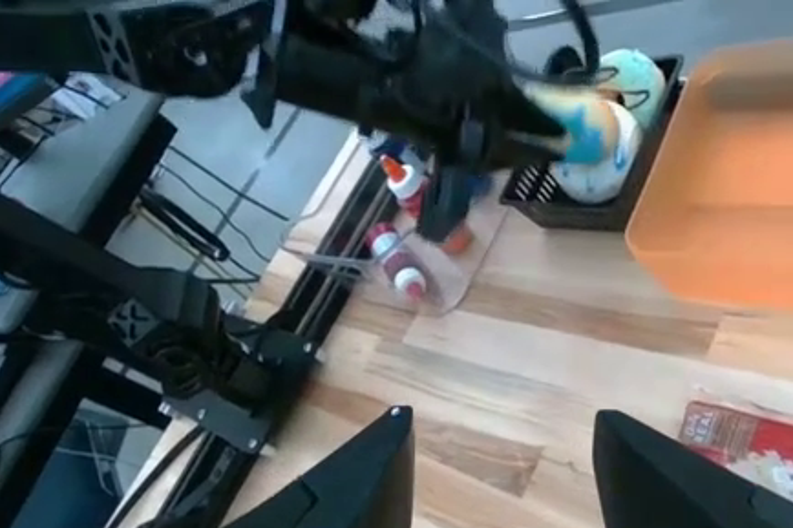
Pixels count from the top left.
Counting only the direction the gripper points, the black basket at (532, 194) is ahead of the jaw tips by 430mm.
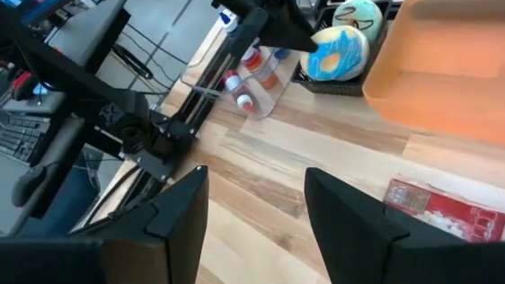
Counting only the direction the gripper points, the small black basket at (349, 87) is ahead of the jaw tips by 330mm.
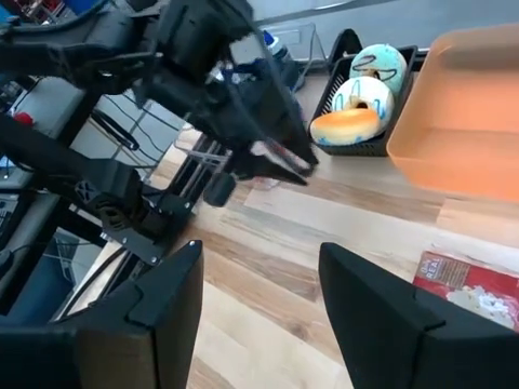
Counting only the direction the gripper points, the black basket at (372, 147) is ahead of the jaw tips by 346mm.
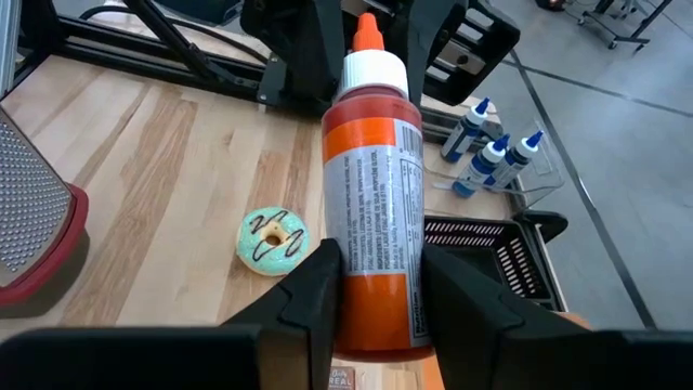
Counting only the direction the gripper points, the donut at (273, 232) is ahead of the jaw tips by 266mm.
